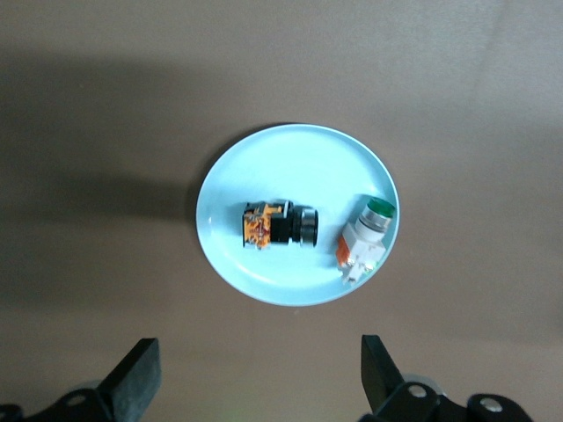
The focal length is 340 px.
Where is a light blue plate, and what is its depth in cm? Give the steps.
Pixel: (313, 166)
Edge pixels: (196, 214), (399, 214)
Apparent span = 399 - 196 = 203 px
Actual span ~ 18.4 cm
Distance from the camera = focal length * actual span / apparent span = 340 * 18.4 / 203 = 30.8 cm
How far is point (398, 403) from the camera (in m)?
0.098
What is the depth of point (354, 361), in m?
0.418
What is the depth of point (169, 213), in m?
0.325
